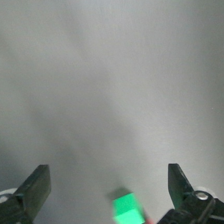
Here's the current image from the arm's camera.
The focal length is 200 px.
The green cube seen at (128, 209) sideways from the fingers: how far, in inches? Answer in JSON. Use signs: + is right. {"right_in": 0.8}
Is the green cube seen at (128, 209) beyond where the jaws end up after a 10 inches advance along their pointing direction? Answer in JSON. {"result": false}
